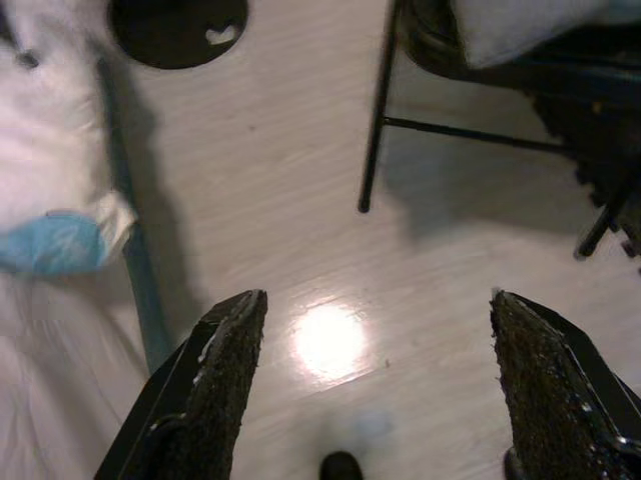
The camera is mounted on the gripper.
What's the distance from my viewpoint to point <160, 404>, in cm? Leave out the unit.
6.9

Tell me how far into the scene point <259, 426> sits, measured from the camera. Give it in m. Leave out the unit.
0.717

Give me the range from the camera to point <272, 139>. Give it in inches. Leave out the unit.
33.6

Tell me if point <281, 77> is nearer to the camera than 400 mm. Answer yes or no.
no

